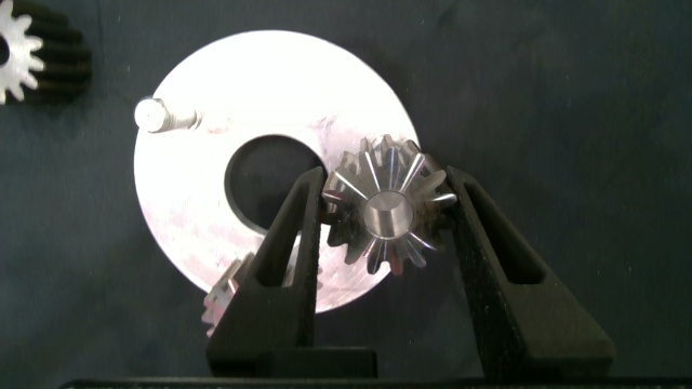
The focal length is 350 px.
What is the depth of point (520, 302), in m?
0.071
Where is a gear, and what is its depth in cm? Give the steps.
Pixel: (387, 193)
Opposite edges: (365, 257), (410, 140)
Size in pixels = sqrt((410 - 365)**2 + (257 - 140)**2) = 125 px
Actual size ~ 4.0 cm
Depth = focal length * actual size / size in pixels = 350 * 4.0 / 125 = 11.2 cm
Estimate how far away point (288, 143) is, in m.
0.166
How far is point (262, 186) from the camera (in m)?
0.173
